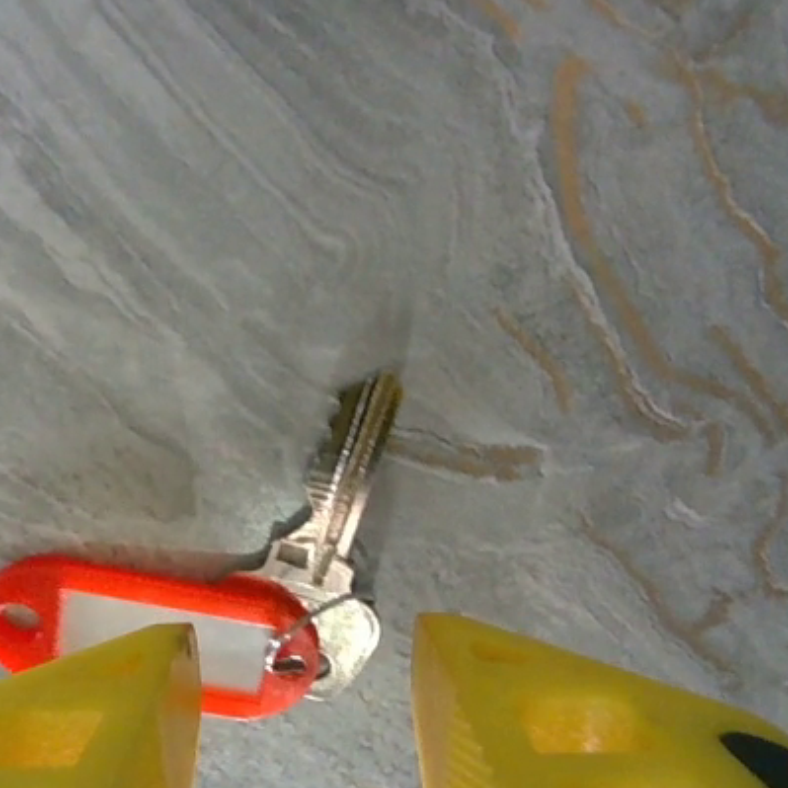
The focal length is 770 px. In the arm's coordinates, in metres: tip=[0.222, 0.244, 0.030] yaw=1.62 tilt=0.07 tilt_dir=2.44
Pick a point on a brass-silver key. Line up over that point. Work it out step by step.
Brass-silver key: pixel (311, 561)
Going straight down, the gripper lands at: (300, 572)
Offset right in the picture ≈ 0.002 m
Offset up in the picture ≈ 0.002 m
Picture right, in the arm's axes = (cos(yaw), sin(yaw)) = (cos(1.62), sin(1.62)) = (-0.049, 0.999)
Picture up, in the arm's axes = (-sin(yaw), cos(yaw)) = (-0.999, -0.049)
Move = offset right * picture right + offset up * picture up = 0.002 * (-0.049, 0.999) + 0.002 * (-0.999, -0.049) = (-0.002, 0.002) m
New position = tip + move = (0.222, 0.244) + (-0.002, 0.002) = (0.220, 0.246) m
Length of the move = sqrt((-0.002)^2 + 0.002^2) = 0.003 m
Lined up before moving (within 0.02 m)? 0.003 < 0.02, so yes
